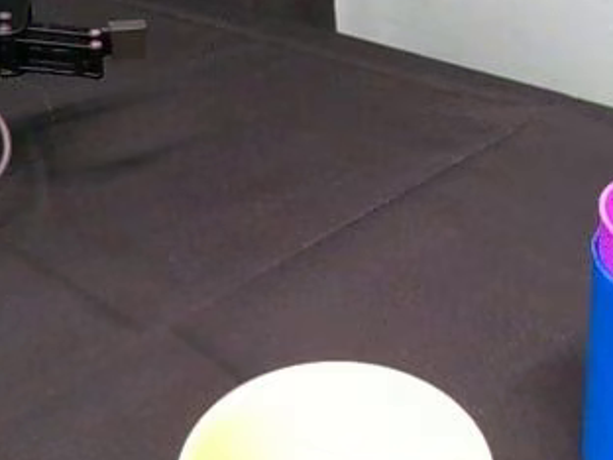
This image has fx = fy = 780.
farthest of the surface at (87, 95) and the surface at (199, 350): the surface at (87, 95)
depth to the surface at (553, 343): 309mm
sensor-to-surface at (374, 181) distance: 434mm
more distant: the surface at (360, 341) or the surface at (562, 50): the surface at (562, 50)
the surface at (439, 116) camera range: 509mm
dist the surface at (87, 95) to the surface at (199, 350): 316mm
